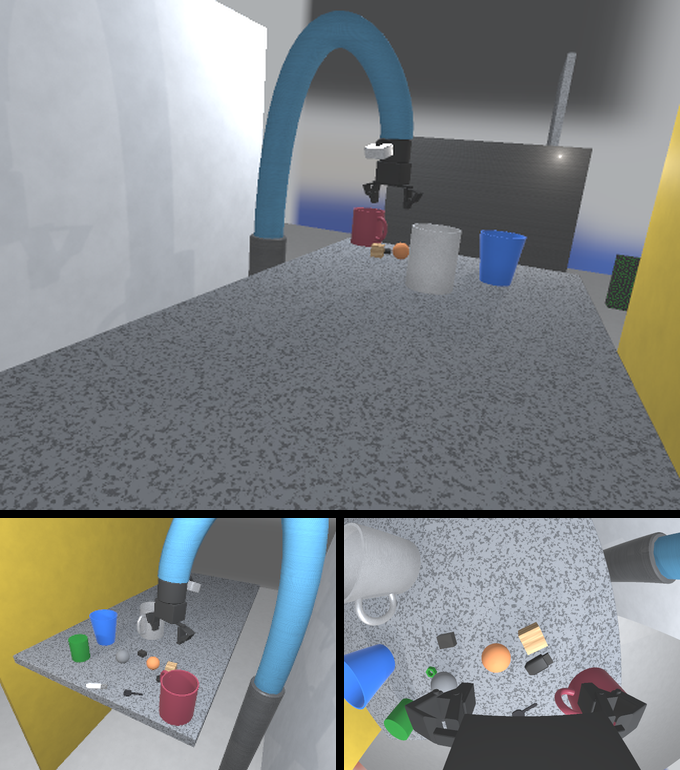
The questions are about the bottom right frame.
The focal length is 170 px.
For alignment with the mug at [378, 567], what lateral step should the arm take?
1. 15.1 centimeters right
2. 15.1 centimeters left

2

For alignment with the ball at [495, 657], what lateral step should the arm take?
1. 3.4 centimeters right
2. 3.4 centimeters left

2

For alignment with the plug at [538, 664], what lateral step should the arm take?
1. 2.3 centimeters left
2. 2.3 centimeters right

2

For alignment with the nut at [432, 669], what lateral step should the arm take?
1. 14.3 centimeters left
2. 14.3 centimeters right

1

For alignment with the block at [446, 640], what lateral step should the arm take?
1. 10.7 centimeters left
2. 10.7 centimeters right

1

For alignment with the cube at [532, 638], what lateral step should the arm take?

1.0 centimeters right

